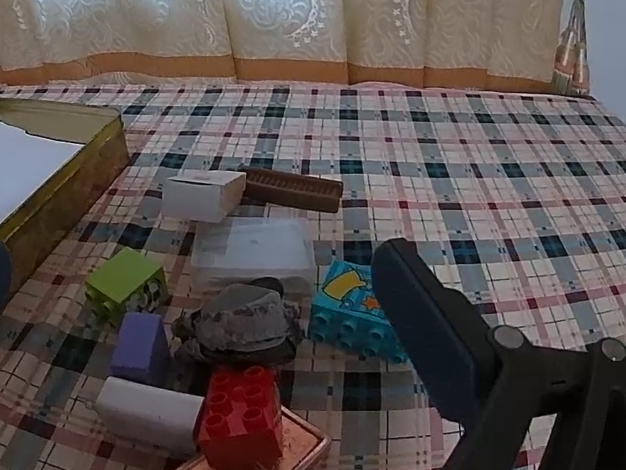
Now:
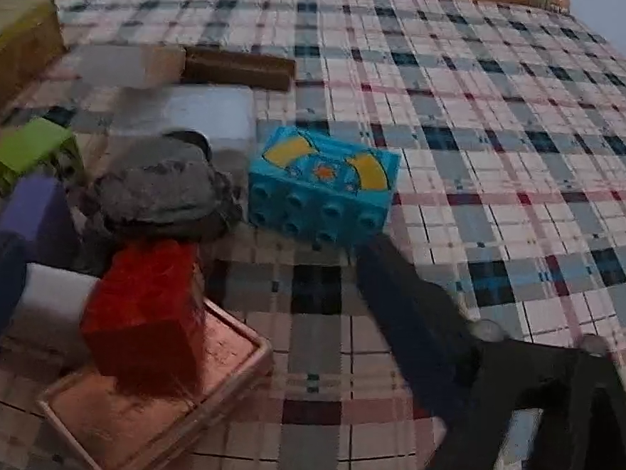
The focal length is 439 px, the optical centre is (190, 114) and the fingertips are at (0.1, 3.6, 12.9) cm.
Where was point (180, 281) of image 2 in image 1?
[268, 399]
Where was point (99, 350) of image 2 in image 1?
[209, 451]
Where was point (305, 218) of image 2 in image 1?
[355, 338]
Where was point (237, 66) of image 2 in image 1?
[291, 189]
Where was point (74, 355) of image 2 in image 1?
[177, 450]
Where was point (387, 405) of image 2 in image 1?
out of view
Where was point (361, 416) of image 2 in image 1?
out of view
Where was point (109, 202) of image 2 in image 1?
[205, 336]
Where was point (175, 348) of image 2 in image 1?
[265, 447]
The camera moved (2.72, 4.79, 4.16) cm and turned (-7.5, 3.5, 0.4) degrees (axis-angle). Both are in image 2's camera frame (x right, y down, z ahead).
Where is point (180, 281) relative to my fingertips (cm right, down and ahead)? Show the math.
In image 1: (268, 399)
Lens distortion: too large to triangulate
Estimated depth ≈ 13.1 cm
Right of the camera ≈ -0.3 cm
Down from the camera ≈ 5.2 cm
From the fingertips = (right, down, depth) − fingertips = (-0.3, 5.2, 13.1) − (0.1, 3.6, 12.9) = (-0.4, 1.6, 0.2) cm
Between the fingers? maybe
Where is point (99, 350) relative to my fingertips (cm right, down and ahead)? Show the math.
In image 1: (209, 451)
Lens distortion: too large to triangulate
Estimated depth ≈ 11.8 cm
Right of the camera ≈ -2.8 cm
Down from the camera ≈ 7.2 cm
From the fingertips = (right, down, depth) − fingertips = (-2.8, 7.2, 11.8) − (0.1, 3.6, 12.9) = (-2.9, 3.6, -1.1) cm
Between the fingers? no
